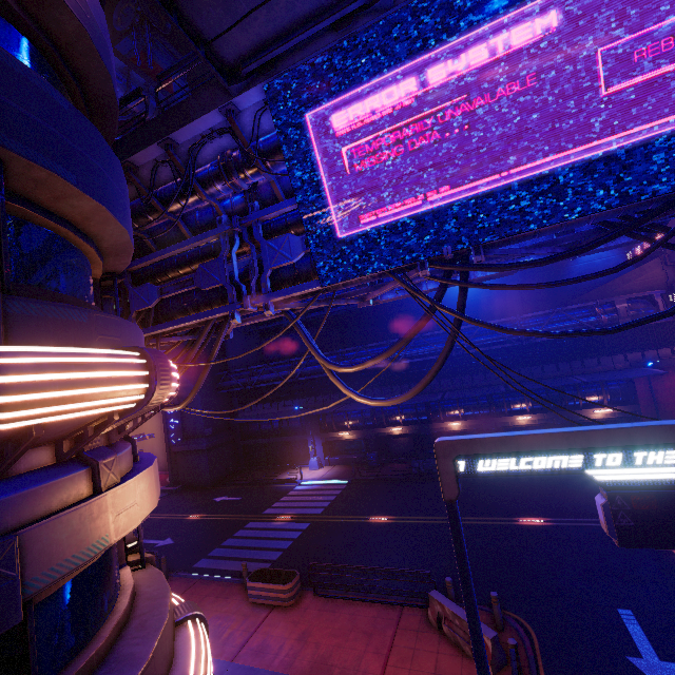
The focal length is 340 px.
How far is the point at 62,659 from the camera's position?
13.5 feet

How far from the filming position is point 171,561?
18.8 metres

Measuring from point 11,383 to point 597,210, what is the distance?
8291 millimetres

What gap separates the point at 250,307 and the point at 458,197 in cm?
540

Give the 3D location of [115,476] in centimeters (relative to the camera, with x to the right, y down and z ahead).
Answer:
(-302, 189, 460)

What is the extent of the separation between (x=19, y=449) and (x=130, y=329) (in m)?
2.58

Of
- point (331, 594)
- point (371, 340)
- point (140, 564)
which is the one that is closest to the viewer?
point (140, 564)

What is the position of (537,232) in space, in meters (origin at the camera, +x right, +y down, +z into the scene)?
(4.20, -2.20, 7.09)

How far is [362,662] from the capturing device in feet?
33.3

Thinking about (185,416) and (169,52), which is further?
(169,52)

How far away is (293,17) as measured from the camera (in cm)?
650

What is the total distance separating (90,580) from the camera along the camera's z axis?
4.68 metres

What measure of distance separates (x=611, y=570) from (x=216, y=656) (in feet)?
47.4

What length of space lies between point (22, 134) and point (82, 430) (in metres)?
3.58

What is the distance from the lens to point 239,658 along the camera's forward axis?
1106 centimetres

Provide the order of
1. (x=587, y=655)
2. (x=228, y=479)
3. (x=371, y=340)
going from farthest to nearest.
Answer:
(x=371, y=340) → (x=228, y=479) → (x=587, y=655)

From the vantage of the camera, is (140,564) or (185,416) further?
(185,416)

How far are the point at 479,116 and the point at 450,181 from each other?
112 cm

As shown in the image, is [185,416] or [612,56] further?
[185,416]

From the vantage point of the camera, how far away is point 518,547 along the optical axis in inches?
585

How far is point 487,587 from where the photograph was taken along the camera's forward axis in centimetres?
1270

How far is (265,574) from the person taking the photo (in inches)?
561

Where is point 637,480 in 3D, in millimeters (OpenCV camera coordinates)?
(4286, 2041, 4820)
